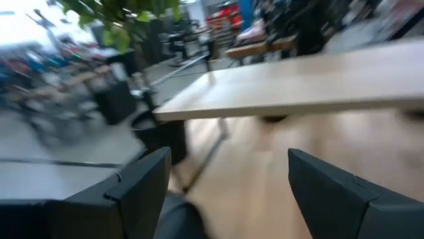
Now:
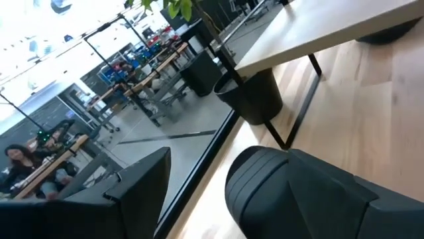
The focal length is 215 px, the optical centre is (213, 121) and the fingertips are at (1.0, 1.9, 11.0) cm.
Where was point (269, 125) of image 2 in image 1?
[173, 169]
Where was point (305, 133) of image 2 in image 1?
[202, 182]
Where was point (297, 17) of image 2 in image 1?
[216, 85]
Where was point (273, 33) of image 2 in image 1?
[195, 91]
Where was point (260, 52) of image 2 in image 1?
[180, 103]
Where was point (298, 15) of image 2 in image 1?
[218, 83]
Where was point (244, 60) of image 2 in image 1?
[165, 106]
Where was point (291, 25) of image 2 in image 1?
[209, 90]
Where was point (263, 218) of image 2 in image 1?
out of view
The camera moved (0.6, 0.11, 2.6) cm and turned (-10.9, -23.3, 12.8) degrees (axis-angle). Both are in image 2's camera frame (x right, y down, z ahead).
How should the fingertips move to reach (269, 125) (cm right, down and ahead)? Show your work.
In image 1: (173, 169)
Lens distortion: small
Without the rotation = (173, 169) rotated by (10.9, 23.3, -12.8) degrees = (268, 125)
Shift in x = 268 − 269 = -1 px, too small to triangulate
Depth ≈ 30.8 cm
Right of the camera = (x − centre x) × depth ÷ focal length = (269 − 213) × 30.8 ÷ 215 = 8.0 cm
Down from the camera = (y − centre y) × depth ÷ focal length = (125 − 121) × 30.8 ÷ 215 = 0.6 cm
Offset = (right, down, depth) − fingertips = (8.0, 0.6, 30.8) − (1.0, 1.9, 11.0) = (7.0, -1.3, 19.8) cm
Is that point where the fingertips would close? no
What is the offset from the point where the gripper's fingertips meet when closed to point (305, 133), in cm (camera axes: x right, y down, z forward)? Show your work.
In image 1: (202, 182)
Lens distortion: small
Without the rotation = (202, 182) rotated by (10.9, 23.3, -12.8) degrees = (301, 133)
Shift in x = 301 − 305 = -4 px, too small to triangulate
Depth ≈ 32.5 cm
Right of the camera = (x − centre x) × depth ÷ focal length = (305 − 213) × 32.5 ÷ 215 = 13.9 cm
Down from the camera = (y − centre y) × depth ÷ focal length = (133 − 121) × 32.5 ÷ 215 = 1.8 cm
Offset = (right, down, depth) − fingertips = (13.9, 1.8, 32.5) − (1.0, 1.9, 11.0) = (12.9, -0.1, 21.5) cm
Is that point where the fingertips would close? no
